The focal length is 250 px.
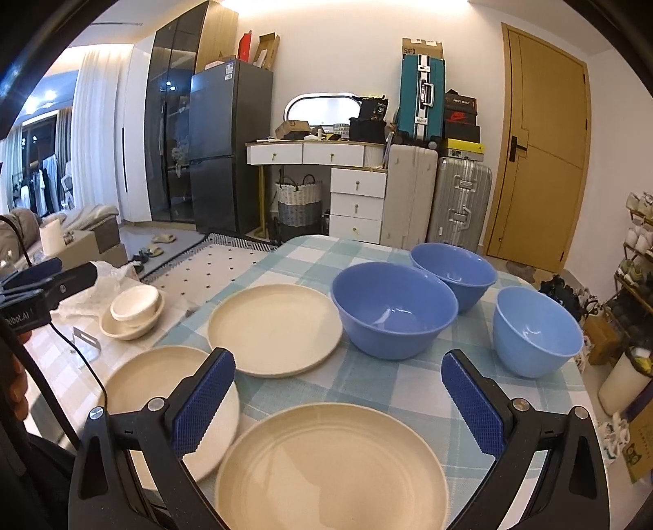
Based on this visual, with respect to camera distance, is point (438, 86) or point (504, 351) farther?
point (438, 86)

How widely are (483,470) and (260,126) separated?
8.131ft

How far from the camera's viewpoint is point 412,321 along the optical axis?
15.63 inches

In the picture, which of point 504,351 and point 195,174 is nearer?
point 504,351

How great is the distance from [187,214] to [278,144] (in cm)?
134.8

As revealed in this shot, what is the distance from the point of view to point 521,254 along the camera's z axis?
203.2cm

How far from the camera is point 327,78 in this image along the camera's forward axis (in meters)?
1.667

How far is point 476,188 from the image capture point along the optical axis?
1.376m

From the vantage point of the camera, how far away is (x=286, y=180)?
2.019 m

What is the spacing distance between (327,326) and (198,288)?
4.008 feet

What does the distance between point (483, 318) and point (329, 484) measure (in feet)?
1.355

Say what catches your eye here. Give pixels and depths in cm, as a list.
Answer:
- blue checked table (367, 391): 30.0 cm

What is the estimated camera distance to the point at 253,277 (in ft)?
1.746

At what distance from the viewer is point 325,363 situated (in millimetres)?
342

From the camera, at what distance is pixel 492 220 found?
6.538 feet

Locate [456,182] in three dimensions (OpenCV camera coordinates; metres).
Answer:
(0.772, -0.650, 1.401)

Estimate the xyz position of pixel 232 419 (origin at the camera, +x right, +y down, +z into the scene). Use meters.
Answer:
(-0.119, 0.155, 0.235)

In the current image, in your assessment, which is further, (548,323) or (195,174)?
(195,174)
